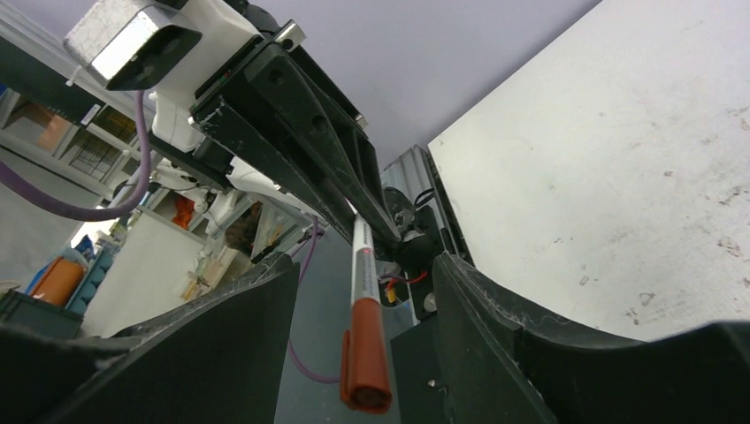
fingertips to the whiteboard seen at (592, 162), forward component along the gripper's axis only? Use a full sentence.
The approach depth from the fingertips to the whiteboard seen at (592, 162) is about 27.2cm.
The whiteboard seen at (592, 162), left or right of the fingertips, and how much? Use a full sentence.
Relative to the jaws, the side-to-side position of the whiteboard seen at (592, 162) is 28.0cm to the right.
